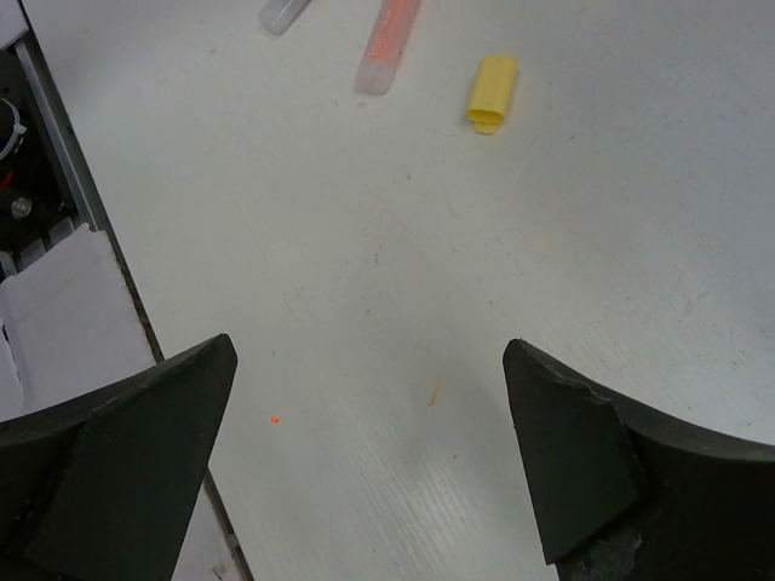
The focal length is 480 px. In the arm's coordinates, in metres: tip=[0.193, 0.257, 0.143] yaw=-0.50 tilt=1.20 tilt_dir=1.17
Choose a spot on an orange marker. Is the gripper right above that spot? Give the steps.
Orange marker: at (389, 41)
Going straight down, the gripper lands at: (431, 391)
Error right in the image ≈ -0.020 m
Error up in the image ≈ 0.227 m
Image right, in the arm's axes = (cos(yaw), sin(yaw)) = (cos(-0.50), sin(-0.50)) = (0.878, -0.479)
Image up, in the arm's axes = (-sin(yaw), cos(yaw)) = (0.479, 0.878)
Move = error right · image right + error up · image up = -0.020 · (0.878, -0.479) + 0.227 · (0.479, 0.878) = (0.091, 0.209) m
Goal = tip + move = (0.193, 0.257) + (0.091, 0.209) = (0.284, 0.466) m
Distance to move = √(0.091² + 0.209²) = 0.228 m
Lined up (within 0.02 m)? 0.228 ≥ 0.02, so no
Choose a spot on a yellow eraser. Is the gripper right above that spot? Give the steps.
Yellow eraser: at (494, 93)
Going straight down, the gripper lands at: (431, 391)
Error right in the image ≈ 0.045 m
Error up in the image ≈ 0.170 m
Image right, in the arm's axes = (cos(yaw), sin(yaw)) = (cos(-0.50), sin(-0.50)) = (0.878, -0.479)
Image up, in the arm's axes = (-sin(yaw), cos(yaw)) = (0.479, 0.878)
Move = error right · image right + error up · image up = 0.045 · (0.878, -0.479) + 0.170 · (0.479, 0.878) = (0.121, 0.128) m
Goal = tip + move = (0.193, 0.257) + (0.121, 0.128) = (0.314, 0.385) m
Distance to move = √(0.121² + 0.128²) = 0.176 m
Lined up (within 0.02 m)? 0.176 ≥ 0.02, so no
